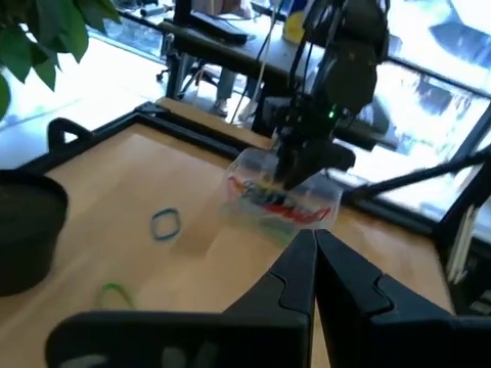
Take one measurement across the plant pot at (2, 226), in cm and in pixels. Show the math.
Physical size ≈ 13.7 cm
Opposite edges: (5, 171), (5, 295)
Size in the image = 295 − 171 = 124 px
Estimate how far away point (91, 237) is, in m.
0.455
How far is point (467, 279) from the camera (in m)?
0.739
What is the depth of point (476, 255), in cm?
71.2
